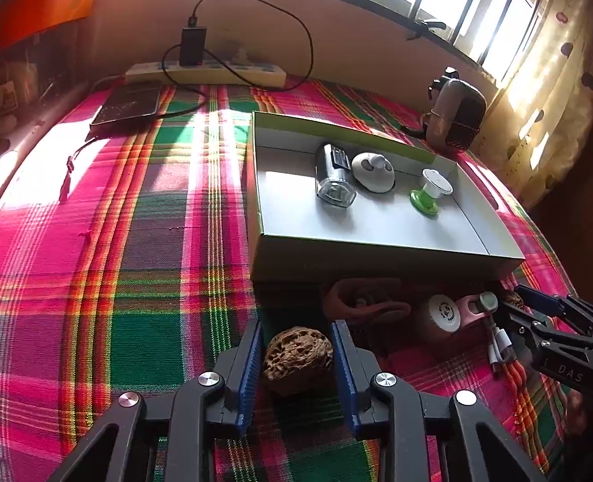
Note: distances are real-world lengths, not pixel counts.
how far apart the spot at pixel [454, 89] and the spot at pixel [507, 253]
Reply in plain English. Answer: 27.9 centimetres or so.
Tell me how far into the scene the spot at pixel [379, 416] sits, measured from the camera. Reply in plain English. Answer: 6.3 centimetres.
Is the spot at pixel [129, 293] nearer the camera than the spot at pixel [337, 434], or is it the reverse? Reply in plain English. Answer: Going with the spot at pixel [337, 434].
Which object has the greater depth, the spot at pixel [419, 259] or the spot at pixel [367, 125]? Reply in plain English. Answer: The spot at pixel [367, 125], I'd say.
